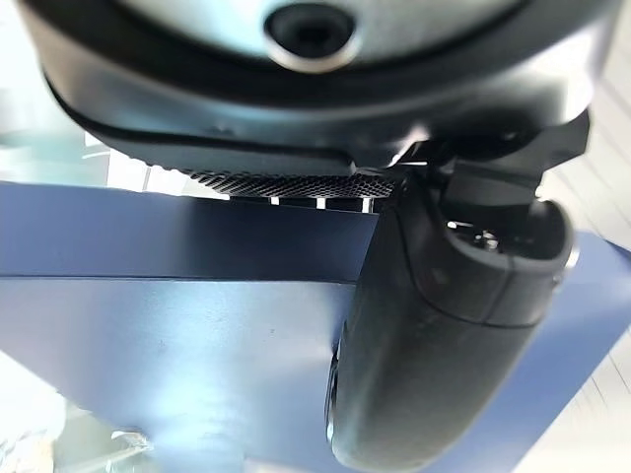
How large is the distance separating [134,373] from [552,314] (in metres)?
0.161

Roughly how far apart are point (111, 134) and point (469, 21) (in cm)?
6.4

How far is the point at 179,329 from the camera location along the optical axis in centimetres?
10.7

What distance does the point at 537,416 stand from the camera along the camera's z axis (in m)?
0.153

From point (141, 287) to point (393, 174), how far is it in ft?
0.278

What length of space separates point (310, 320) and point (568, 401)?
139mm

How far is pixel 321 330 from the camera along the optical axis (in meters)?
0.106

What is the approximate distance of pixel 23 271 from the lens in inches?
3.53

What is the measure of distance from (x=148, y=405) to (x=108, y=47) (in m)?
0.147

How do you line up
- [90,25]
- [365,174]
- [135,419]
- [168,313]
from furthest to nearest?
[135,419] > [168,313] > [365,174] > [90,25]

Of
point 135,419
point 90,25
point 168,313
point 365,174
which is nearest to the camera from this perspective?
point 90,25

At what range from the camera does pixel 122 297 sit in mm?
98

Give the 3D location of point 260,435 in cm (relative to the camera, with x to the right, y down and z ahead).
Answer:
(-3.7, 10.0, 16.1)

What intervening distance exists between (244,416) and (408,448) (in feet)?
0.295

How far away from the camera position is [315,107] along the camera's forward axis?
0.049 meters

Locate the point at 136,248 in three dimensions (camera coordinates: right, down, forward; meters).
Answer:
(-0.061, 0.000, 0.094)

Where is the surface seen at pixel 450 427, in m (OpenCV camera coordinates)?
(0.032, 0.048, 0.080)

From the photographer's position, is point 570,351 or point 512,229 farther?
point 570,351

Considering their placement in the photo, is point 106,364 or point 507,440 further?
point 507,440

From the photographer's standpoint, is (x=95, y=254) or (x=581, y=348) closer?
(x=95, y=254)

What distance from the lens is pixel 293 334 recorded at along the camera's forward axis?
0.354ft

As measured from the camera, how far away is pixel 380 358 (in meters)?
0.072

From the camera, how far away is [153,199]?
99 millimetres
